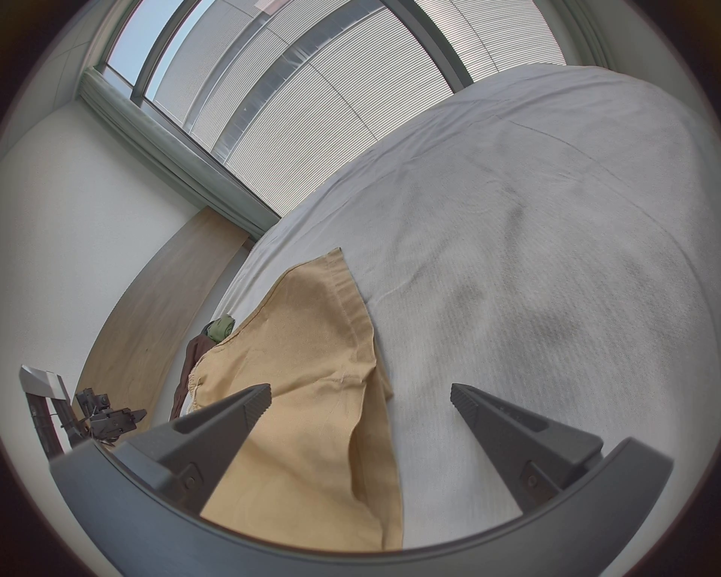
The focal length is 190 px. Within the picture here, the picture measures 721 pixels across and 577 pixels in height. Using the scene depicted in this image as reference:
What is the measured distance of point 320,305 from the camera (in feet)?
0.727

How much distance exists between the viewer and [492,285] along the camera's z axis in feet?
0.356

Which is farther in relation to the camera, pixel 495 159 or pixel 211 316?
pixel 211 316

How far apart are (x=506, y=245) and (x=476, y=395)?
0.343 feet

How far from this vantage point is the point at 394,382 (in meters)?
0.121

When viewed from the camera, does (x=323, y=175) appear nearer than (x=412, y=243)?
No

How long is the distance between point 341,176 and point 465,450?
843 mm

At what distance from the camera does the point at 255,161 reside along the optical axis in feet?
3.309

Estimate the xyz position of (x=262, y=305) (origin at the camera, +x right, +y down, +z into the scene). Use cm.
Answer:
(-18.8, 3.2, 35.2)

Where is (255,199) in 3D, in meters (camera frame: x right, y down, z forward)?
(-0.702, -0.602, 1.150)

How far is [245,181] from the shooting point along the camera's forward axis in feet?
3.590

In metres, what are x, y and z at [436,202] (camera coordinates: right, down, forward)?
(0.088, -0.099, 0.204)

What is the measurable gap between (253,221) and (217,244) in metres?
0.286

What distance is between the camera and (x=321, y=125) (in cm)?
87.7

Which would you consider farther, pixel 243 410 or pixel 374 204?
pixel 374 204

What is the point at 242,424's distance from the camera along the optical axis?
6.2 centimetres

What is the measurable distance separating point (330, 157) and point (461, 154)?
103.1 centimetres

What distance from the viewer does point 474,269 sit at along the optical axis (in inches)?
4.87

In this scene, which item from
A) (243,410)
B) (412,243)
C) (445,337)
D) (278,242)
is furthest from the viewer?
(278,242)

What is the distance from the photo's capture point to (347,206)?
1.312 feet

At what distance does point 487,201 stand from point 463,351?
14.0cm

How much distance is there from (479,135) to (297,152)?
110.1cm

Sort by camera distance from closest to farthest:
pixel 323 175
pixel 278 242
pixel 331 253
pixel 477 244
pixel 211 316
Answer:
pixel 477 244 → pixel 331 253 → pixel 278 242 → pixel 211 316 → pixel 323 175
